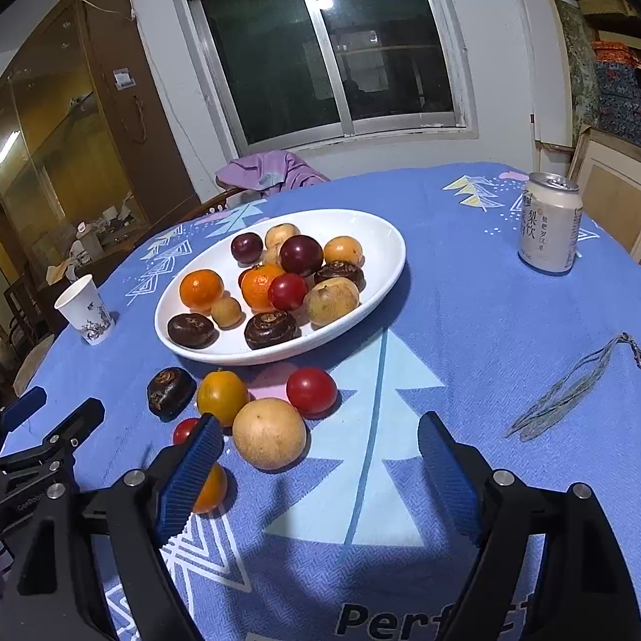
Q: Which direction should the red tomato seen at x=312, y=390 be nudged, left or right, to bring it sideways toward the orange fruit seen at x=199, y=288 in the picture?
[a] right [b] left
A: [b] left
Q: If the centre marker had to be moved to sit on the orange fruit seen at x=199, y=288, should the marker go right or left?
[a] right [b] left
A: [b] left
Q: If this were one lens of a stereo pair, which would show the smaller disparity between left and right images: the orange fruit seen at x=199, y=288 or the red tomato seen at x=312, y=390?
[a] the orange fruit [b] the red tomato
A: [a] the orange fruit
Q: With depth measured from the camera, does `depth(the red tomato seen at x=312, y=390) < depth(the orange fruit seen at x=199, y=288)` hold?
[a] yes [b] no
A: [a] yes
